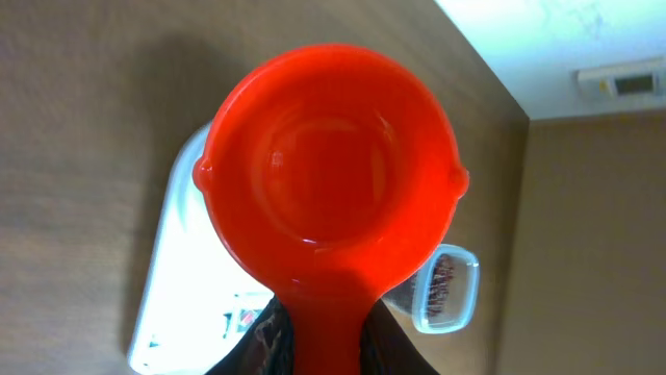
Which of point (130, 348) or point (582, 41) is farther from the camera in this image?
point (582, 41)

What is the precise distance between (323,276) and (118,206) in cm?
22.8

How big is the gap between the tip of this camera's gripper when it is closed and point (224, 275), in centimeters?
21.6

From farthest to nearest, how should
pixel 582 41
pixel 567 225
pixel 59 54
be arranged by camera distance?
pixel 567 225 → pixel 582 41 → pixel 59 54

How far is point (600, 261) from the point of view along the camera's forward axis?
755mm

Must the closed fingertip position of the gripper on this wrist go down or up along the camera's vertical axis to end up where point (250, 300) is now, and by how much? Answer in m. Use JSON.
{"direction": "down", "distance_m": 0.069}

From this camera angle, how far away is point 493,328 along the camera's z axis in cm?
79.9

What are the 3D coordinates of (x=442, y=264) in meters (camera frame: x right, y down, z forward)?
(0.163, 0.113, 0.503)

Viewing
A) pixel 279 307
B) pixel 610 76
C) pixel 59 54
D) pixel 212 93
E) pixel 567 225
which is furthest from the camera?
pixel 567 225

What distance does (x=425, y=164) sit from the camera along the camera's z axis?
0.281 ft

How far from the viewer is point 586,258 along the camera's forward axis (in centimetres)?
77.6

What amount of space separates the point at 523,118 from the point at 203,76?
33.73 inches

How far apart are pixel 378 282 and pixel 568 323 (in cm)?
91.6

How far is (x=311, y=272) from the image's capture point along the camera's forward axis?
0.085m

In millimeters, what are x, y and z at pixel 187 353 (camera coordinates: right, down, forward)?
(-120, 136, 275)

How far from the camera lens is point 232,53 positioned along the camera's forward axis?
0.306 meters

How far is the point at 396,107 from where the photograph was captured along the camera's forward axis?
0.282 ft

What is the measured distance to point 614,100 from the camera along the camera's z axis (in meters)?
0.730

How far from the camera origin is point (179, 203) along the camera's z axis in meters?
0.255

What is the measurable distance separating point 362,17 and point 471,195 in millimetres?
415

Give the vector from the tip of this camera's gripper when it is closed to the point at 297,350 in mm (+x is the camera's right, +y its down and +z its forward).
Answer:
(-8, 4, -17)

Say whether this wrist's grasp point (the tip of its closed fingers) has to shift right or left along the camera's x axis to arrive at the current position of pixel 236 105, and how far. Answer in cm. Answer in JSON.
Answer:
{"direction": "left", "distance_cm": 2.2}

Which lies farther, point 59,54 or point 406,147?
point 59,54

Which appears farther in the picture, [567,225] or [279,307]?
[567,225]

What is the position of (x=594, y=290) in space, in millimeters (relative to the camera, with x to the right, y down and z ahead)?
(588, 230, 752)

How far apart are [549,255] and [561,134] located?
31.5cm

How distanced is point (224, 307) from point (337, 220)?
23.7cm
